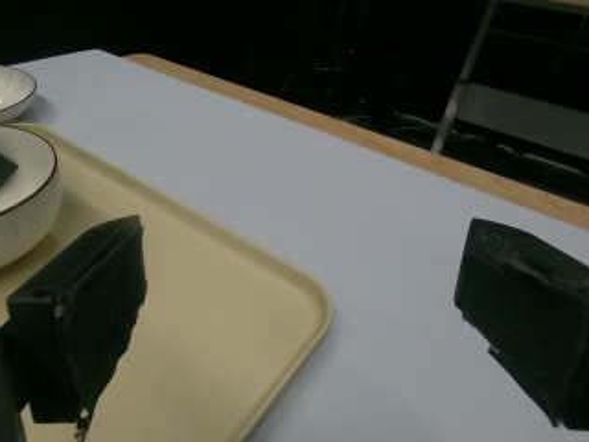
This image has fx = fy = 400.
camera proximity pixel (67, 83) vs pixel (402, 380): Pixel (402, 380)
pixel (304, 122) depth beyond pixel (105, 155): 7 inches
deeper object, pixel (302, 37) vs pixel (41, 107): Pixel (302, 37)
pixel (488, 301) depth: 3 inches
line length pixel (105, 155) to pixel (302, 37): 51 inches
pixel (67, 83) distance from pixel (488, 301): 23 inches
